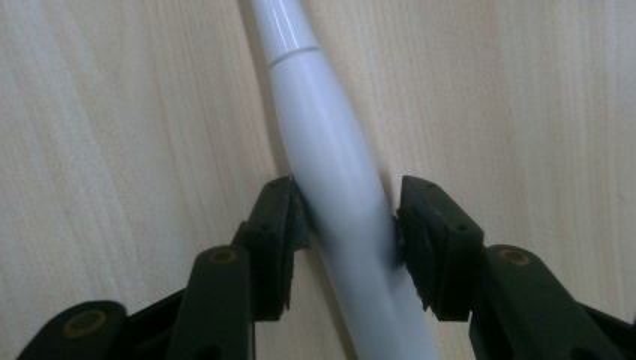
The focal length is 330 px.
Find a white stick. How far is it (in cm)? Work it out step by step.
Location: (335, 171)
Endpoints: (303, 193), (375, 168)
Size in the image = sqrt((375 - 303)^2 + (193 - 168)^2) = 76 px
Real size: about 2.1 cm
Distance = focal length * real size / size in the image = 330 * 2.1 / 76 = 9.1 cm
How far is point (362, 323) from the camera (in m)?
0.092
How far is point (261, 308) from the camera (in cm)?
7.2
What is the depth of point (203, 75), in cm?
10.8
